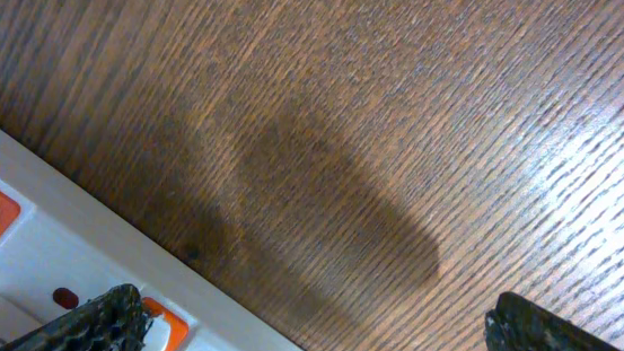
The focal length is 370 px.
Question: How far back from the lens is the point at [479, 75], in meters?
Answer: Approximately 0.097 m.

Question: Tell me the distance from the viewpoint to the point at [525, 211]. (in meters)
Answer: Approximately 0.106 m.

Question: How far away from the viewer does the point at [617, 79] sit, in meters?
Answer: Approximately 0.094 m.

